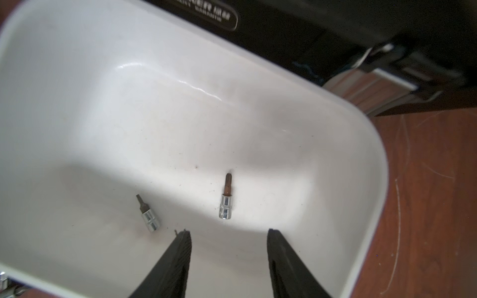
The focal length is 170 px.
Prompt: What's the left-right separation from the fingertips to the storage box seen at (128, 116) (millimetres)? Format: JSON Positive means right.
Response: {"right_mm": -92}

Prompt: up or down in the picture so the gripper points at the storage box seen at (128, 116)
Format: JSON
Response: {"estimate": "up"}

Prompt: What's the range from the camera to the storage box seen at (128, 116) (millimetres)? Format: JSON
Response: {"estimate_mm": 149}

